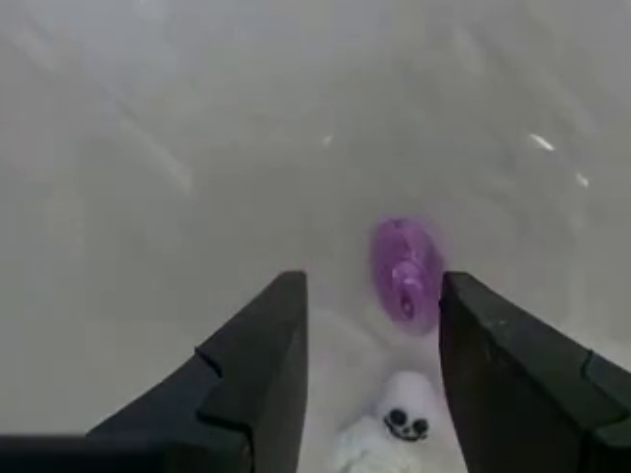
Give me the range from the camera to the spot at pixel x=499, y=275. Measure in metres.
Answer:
0.126 metres, roughly.
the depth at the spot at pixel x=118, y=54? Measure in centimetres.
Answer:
12.9 centimetres, roughly.
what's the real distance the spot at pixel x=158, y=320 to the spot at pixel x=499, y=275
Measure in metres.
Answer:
Around 0.074 metres.
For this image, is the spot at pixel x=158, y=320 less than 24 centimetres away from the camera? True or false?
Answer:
true
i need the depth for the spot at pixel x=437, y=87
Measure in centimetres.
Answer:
Depth: 12.0 centimetres.
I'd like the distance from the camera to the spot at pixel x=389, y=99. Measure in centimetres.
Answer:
It's roughly 12.2 centimetres from the lens.
